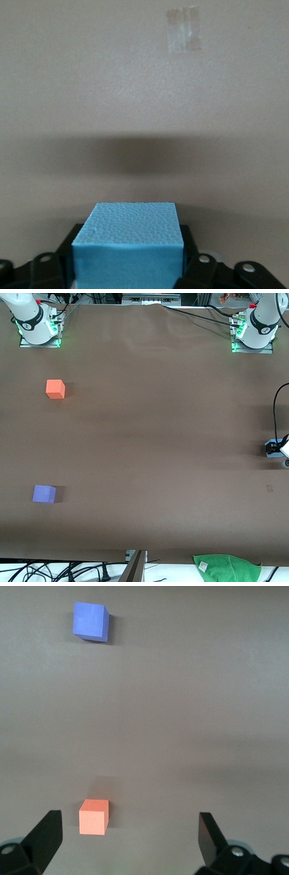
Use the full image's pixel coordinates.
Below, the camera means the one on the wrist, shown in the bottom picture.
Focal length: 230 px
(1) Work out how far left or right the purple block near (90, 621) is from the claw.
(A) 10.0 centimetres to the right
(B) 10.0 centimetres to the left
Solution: (B) 10.0 centimetres to the left
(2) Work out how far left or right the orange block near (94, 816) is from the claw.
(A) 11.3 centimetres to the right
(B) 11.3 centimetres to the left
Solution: (B) 11.3 centimetres to the left
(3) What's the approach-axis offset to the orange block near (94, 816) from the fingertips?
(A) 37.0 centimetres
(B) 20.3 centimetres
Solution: (A) 37.0 centimetres
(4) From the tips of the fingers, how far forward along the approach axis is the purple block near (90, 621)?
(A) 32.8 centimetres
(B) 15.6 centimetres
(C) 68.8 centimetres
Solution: (A) 32.8 centimetres
